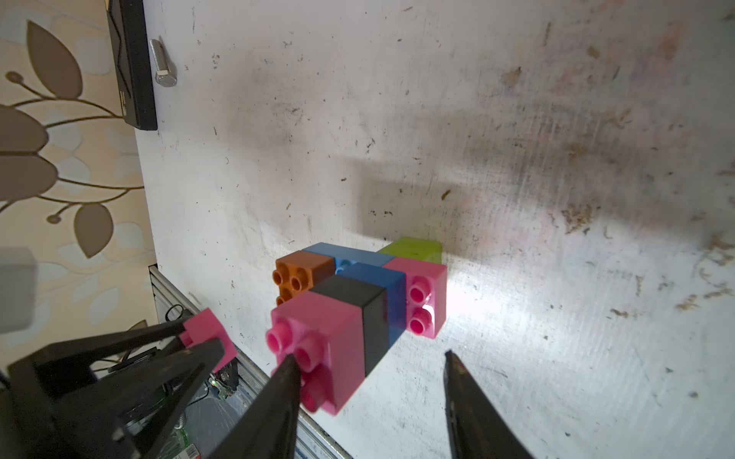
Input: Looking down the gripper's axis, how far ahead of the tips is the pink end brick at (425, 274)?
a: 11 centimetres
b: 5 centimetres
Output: b
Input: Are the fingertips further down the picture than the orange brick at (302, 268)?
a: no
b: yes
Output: b
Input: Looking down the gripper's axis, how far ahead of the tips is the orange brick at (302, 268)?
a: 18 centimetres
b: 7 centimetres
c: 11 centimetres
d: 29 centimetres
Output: b
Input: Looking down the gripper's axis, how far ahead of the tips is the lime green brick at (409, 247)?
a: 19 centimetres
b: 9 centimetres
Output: b
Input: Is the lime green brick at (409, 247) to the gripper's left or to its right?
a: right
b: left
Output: a
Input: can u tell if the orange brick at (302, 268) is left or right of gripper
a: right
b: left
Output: b
